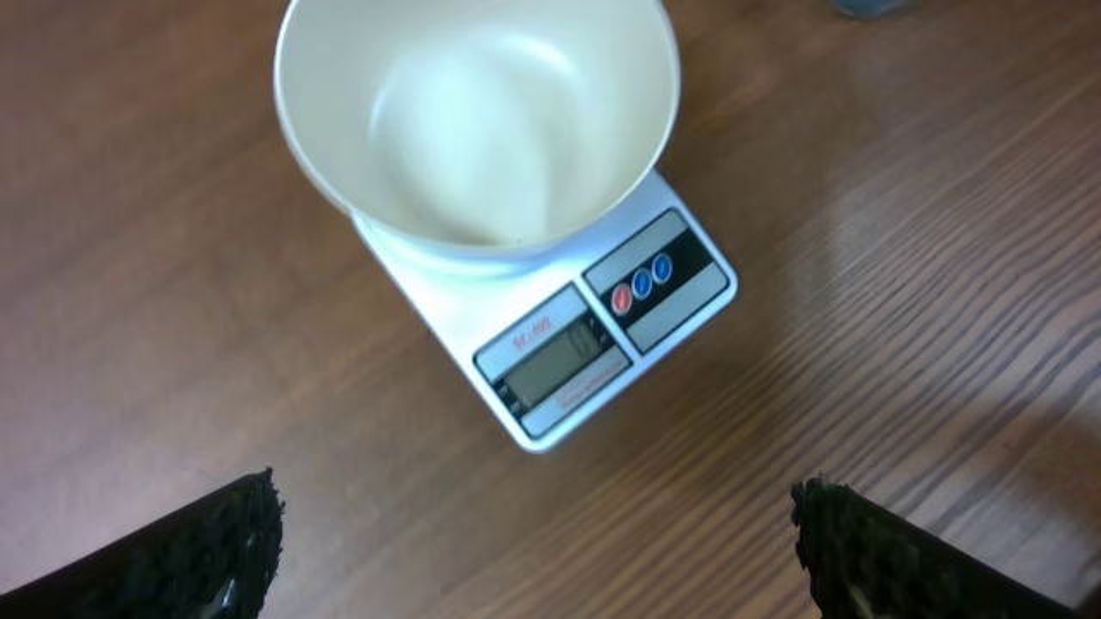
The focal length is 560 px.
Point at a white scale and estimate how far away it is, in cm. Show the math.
Location: (461, 306)
Edges: (441, 341), (660, 177)
Size in the image = √((660 - 441)² + (341 - 177)²) = 274 px
True size ≈ 15.1 cm
Depth = focal length × true size / size in the image = 560 × 15.1 / 274 = 30.9 cm
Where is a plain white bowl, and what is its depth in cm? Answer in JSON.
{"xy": [484, 121], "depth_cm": 29.7}
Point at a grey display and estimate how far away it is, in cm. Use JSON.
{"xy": [554, 365], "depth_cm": 29.3}
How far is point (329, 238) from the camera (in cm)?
31.7
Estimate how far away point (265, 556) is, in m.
0.092
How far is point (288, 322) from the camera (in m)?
0.306
